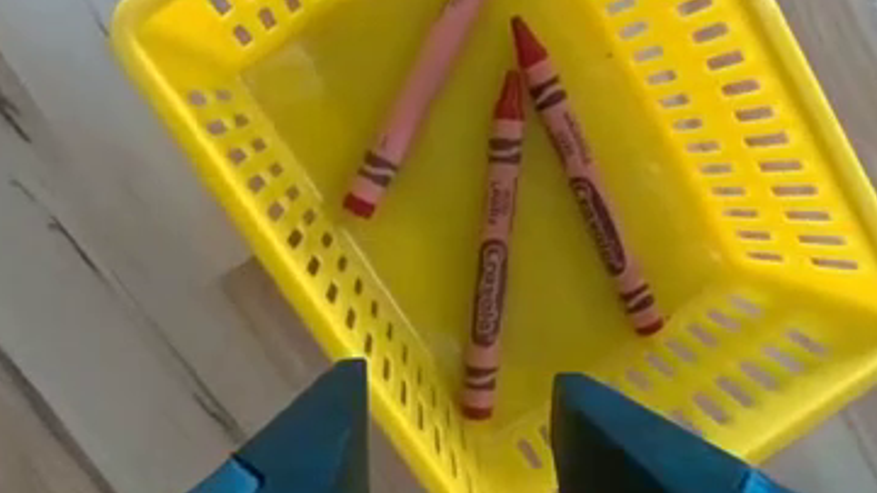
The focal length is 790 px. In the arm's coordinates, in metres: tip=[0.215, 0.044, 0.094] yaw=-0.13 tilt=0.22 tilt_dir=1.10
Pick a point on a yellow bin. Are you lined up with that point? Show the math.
Yellow bin: at (756, 144)
Spot straight below the gripper: (416, 275)
Gap right in the picture ≈ 0.077 m
Gap up in the picture ≈ 0.035 m
Picture right, in the arm's axes = (cos(yaw), sin(yaw)) = (cos(-0.13), sin(-0.13)) = (0.992, -0.130)
Picture up, in the arm's axes = (-sin(yaw), cos(yaw)) = (0.130, 0.992)
Move = gap right × picture right + gap up × picture up = 0.077 × (0.992, -0.130) + 0.035 × (0.130, 0.992) = (0.081, 0.025) m
New position = tip + move = (0.215, 0.044) + (0.081, 0.025) = (0.296, 0.069) m
Distance to move = √(0.081² + 0.025²) = 0.085 m
Lined up (within 0.02 m)? 0.085 ≥ 0.02, so no
